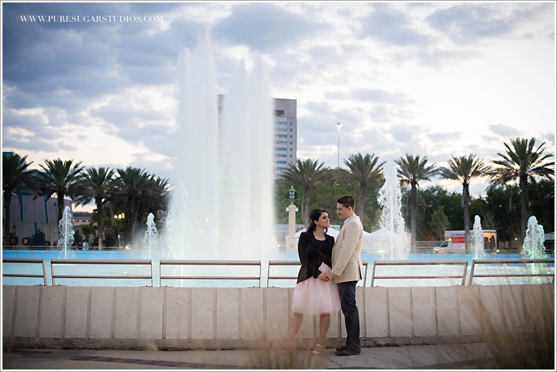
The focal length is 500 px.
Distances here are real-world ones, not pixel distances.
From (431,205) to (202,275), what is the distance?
60.2 m

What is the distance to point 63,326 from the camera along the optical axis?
6676mm

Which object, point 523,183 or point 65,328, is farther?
point 523,183

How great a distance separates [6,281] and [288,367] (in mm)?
13626

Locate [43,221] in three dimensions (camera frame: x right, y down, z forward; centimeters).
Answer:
(-3056, 463, 6469)

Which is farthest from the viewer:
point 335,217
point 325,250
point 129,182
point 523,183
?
point 335,217

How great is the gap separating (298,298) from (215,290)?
135cm

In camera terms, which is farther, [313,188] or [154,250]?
[313,188]

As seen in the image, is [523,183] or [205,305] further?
[523,183]

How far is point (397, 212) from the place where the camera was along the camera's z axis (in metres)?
43.8

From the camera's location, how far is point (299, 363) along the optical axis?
3.46m

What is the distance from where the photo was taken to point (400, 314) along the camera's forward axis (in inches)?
274

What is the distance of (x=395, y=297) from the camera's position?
277 inches

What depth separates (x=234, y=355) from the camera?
616cm

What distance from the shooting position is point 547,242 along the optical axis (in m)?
55.5

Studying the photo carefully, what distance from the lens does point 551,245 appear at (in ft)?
165

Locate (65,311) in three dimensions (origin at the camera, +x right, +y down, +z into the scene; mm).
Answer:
(-2892, 1705, 6762)

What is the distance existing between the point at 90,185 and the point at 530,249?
3846 centimetres

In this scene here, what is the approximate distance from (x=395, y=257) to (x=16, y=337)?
31.7m

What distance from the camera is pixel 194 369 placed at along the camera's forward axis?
16.7 ft

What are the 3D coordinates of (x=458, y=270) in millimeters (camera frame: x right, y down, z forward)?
(9155, 4302, 25312)

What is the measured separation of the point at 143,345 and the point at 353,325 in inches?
109

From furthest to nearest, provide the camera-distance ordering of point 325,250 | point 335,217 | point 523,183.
1. point 335,217
2. point 523,183
3. point 325,250
